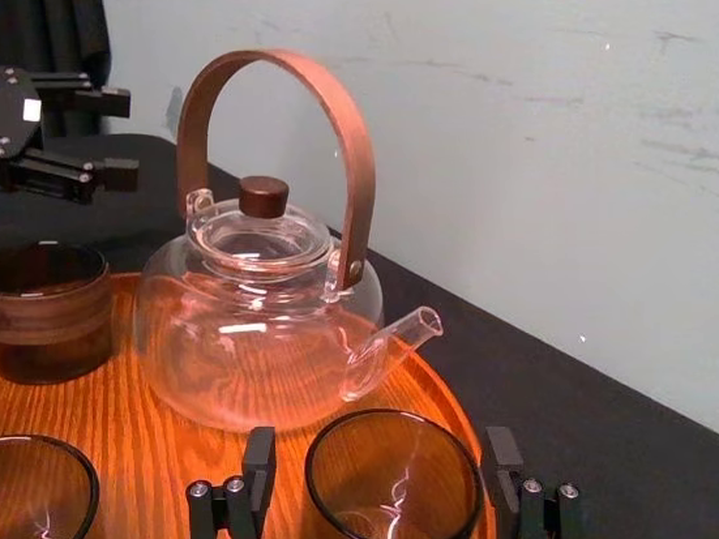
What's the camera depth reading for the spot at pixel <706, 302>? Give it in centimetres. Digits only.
32.1
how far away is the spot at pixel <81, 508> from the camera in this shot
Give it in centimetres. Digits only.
18.6
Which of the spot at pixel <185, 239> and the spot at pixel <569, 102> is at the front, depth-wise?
spot at pixel <185, 239>
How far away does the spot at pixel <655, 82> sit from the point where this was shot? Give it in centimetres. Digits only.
31.8
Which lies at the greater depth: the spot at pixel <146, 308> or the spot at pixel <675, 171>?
spot at pixel <675, 171>
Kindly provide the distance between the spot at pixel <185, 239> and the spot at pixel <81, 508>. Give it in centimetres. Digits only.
14.8
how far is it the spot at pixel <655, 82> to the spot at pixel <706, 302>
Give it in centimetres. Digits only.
14.1
